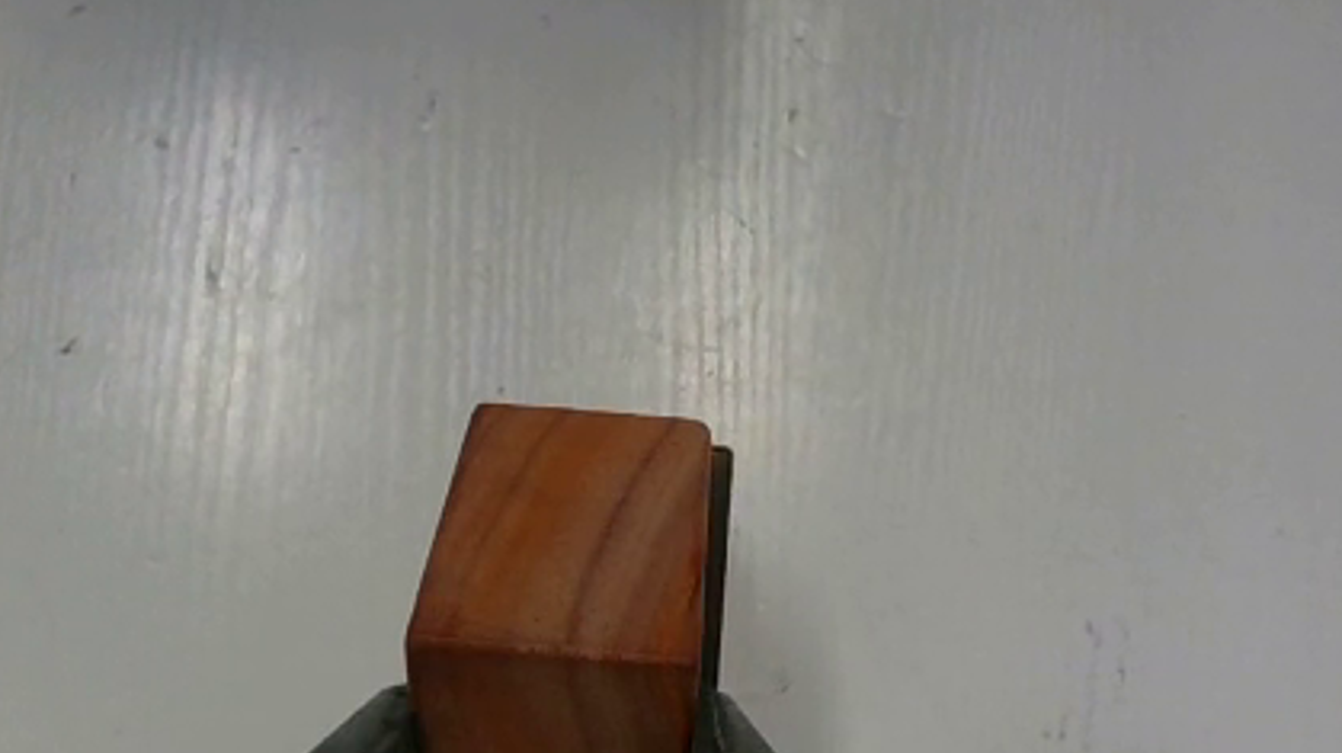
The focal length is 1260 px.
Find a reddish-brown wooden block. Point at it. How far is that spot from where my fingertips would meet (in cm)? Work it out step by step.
Where the fingertips would meet: pixel (554, 720), depth ~ 14.9 cm
Reddish-brown wooden block: pixel (555, 626), depth ~ 12.6 cm
Forward = object depth - fingertip depth = 12.6 - 14.9 = -2.3 cm
Right of the fingertips ~ 0.1 cm
Down from the fingertips ~ -1.2 cm
Total distance = sqrt(forward**2 + right**2 + down**2) = sqrt((-2.3)**2 + 0.1**2 + (-1.2)**2) = 2.6 cm
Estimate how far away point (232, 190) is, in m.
0.261
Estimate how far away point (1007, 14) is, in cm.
26.5
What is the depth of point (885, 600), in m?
0.260
